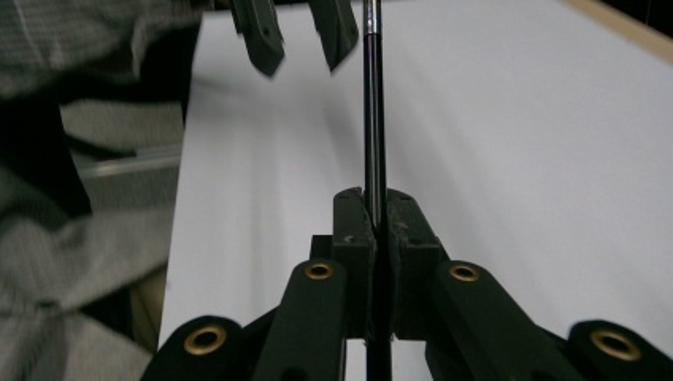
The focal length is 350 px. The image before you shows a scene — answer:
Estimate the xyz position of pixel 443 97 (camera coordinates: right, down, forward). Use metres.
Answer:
(0.104, -0.090, 0.334)

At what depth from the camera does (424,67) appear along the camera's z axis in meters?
0.38

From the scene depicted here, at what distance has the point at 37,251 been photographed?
28.7 centimetres

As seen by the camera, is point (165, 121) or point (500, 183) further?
point (165, 121)

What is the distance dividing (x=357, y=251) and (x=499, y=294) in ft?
0.09

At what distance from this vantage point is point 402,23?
0.45 meters

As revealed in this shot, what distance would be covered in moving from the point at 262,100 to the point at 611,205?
0.30m

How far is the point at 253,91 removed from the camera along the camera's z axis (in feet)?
1.16

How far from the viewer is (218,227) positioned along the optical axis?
23.9 centimetres

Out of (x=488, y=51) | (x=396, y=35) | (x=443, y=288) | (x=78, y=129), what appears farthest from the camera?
(x=78, y=129)

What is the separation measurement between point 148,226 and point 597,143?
420 mm

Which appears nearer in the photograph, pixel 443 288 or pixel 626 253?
pixel 443 288

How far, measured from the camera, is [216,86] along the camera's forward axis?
1.189ft

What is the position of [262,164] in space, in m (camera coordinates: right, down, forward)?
(-0.060, -0.021, 0.280)

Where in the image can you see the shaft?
[373,119]

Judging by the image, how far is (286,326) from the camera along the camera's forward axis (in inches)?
2.15

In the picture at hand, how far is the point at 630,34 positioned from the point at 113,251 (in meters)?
0.67

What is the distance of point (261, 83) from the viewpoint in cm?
36.4
